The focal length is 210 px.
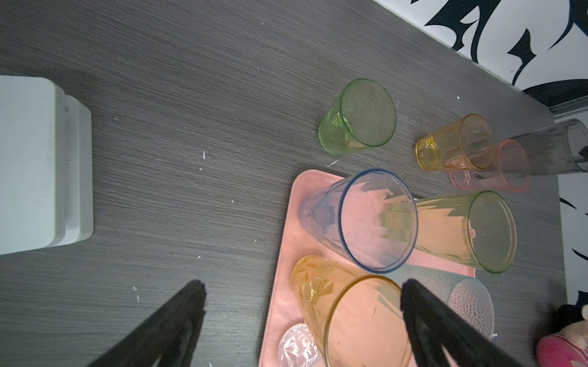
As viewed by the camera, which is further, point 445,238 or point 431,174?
point 431,174

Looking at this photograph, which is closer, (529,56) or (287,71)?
(287,71)

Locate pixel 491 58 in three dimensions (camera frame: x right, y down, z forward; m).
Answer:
(0.481, -0.277, 0.520)

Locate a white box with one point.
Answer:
[31,165]

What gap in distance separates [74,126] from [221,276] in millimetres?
216

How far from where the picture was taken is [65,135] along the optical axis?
0.199 meters

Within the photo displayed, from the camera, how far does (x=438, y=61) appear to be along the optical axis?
1.486 ft

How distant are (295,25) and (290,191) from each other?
0.259m

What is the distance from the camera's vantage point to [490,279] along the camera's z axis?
1.376ft

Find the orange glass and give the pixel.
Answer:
(349,311)

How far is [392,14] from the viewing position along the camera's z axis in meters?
0.424

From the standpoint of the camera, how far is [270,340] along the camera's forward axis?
0.264m

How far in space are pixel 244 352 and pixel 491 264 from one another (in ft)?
0.996

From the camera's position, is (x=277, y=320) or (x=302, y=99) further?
(x=302, y=99)

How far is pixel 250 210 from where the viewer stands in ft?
0.918

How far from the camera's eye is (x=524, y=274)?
1.505ft

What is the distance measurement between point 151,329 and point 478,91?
67.6 cm

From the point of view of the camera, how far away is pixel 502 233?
24.0cm

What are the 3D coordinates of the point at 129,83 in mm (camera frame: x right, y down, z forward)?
(-211, -105, 251)
